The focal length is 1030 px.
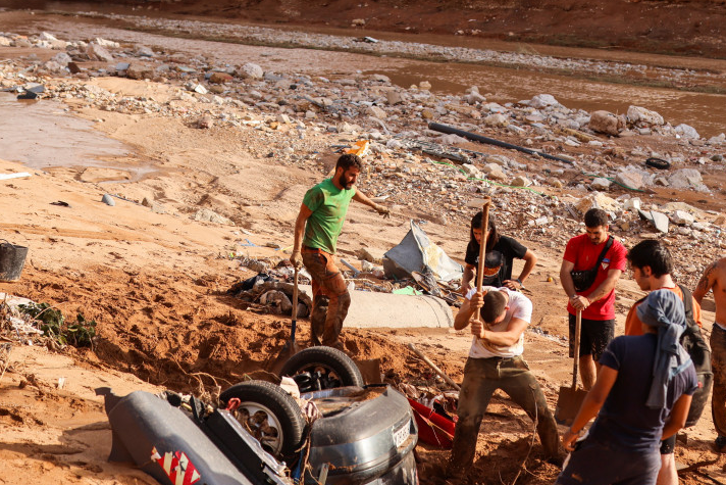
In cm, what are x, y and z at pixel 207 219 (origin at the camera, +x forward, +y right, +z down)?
(1237, -185, -28)

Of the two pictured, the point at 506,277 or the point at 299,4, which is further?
the point at 299,4

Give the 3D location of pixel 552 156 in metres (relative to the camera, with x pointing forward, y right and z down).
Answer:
(16.89, 3.12, -1.41)

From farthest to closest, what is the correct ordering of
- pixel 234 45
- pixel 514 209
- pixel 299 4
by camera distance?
1. pixel 299 4
2. pixel 234 45
3. pixel 514 209

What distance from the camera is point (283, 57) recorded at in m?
33.1

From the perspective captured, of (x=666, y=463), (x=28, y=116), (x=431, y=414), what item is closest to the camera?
(x=666, y=463)

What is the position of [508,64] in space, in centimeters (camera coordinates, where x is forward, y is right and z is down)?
(3317, 471, -575)

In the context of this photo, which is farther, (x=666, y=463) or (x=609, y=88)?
(x=609, y=88)

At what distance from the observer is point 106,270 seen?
9.41 m

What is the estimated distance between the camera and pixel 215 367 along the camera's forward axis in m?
7.51

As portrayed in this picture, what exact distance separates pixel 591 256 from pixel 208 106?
13.4 m

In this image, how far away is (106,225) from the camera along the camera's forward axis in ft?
36.7

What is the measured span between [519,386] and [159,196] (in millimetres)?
8322

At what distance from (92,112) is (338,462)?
563 inches

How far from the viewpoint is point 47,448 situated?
5.42 m

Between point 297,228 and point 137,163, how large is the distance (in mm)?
8140

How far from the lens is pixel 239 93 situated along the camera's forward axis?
72.2ft

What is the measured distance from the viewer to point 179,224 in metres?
11.8

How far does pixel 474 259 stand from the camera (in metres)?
7.56

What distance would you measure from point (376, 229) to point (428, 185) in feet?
7.12

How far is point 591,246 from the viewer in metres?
6.87

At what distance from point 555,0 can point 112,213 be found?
3229 cm
